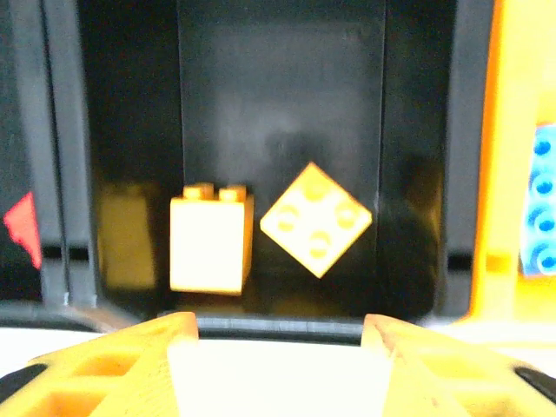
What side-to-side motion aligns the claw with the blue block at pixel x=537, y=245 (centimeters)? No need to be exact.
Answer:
For the blue block at pixel x=537, y=245: 11cm right.
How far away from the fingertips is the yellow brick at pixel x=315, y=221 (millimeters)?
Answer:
approx 50mm
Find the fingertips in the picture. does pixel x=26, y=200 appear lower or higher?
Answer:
Pixel x=26, y=200 is higher in the picture.
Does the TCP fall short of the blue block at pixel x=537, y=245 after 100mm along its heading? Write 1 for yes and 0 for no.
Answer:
0
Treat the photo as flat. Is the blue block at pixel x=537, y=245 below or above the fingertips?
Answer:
In the photo, the blue block at pixel x=537, y=245 is above the fingertips.
